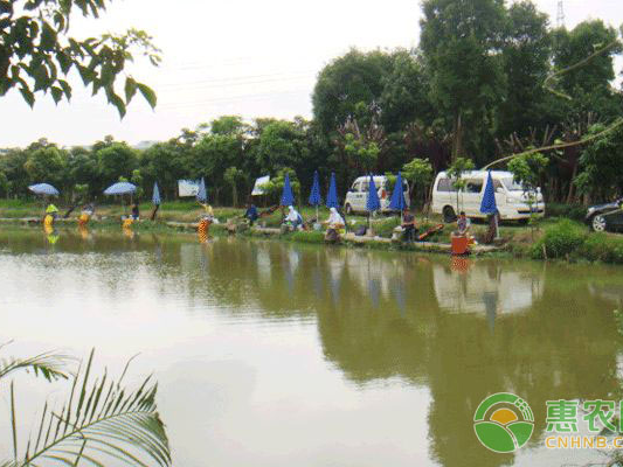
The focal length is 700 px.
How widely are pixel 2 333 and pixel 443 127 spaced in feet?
68.2

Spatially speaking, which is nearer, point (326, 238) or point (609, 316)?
point (609, 316)

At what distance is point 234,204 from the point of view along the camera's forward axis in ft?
108

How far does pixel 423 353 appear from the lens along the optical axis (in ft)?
25.4

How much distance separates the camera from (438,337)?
845 cm

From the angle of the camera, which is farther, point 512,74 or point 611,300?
point 512,74

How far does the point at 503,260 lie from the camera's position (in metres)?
15.4

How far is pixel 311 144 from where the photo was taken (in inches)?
1215

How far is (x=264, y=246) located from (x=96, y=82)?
1783 cm

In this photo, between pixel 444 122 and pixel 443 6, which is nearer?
pixel 443 6

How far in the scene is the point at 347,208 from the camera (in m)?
25.7

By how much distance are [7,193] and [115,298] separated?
35.3m

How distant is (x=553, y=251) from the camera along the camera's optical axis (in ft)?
49.4

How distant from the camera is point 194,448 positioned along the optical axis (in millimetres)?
5385

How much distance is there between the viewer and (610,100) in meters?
22.8

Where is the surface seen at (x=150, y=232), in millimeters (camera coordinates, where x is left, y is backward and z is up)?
(6613, -28644, 24)

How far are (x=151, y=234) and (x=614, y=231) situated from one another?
18.0 metres

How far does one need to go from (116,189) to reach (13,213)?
8521 mm

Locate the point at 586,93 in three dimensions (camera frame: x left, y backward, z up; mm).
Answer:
(-9119, -22981, 4637)

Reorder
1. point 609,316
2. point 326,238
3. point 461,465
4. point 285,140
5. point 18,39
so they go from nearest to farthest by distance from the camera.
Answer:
point 18,39 < point 461,465 < point 609,316 < point 326,238 < point 285,140

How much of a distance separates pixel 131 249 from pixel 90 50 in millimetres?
18864

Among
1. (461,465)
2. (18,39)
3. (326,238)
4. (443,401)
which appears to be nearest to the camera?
(18,39)

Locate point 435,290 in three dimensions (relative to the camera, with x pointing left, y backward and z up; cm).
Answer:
(-213, -1193, -97)
